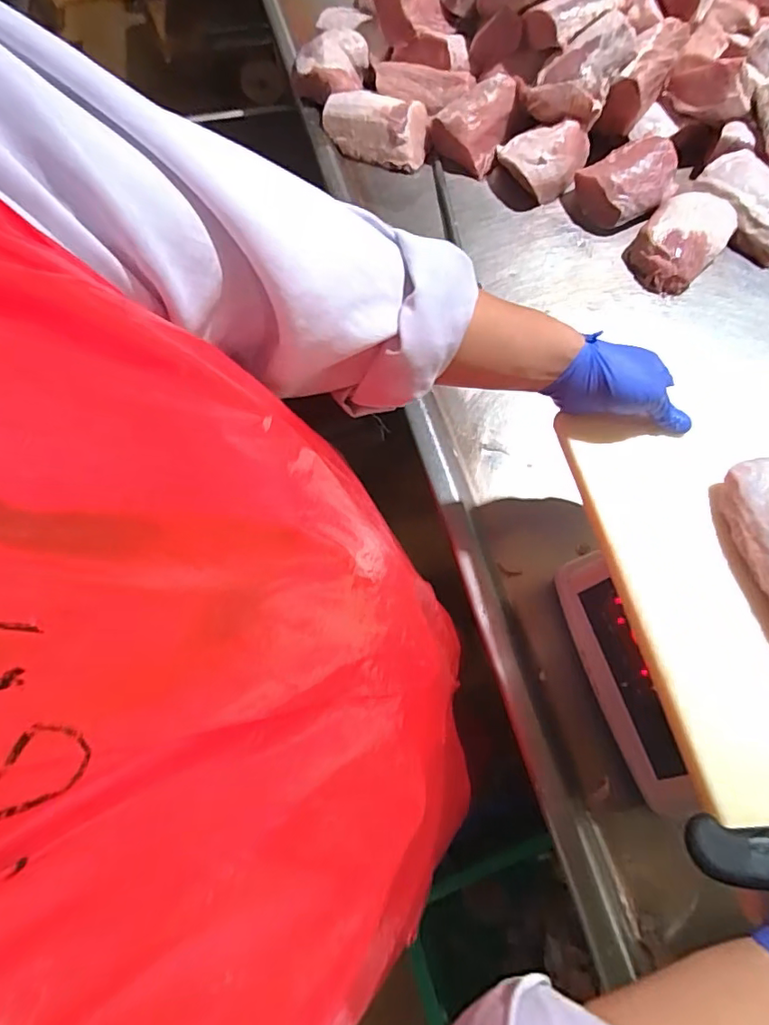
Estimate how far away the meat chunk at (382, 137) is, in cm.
89.9
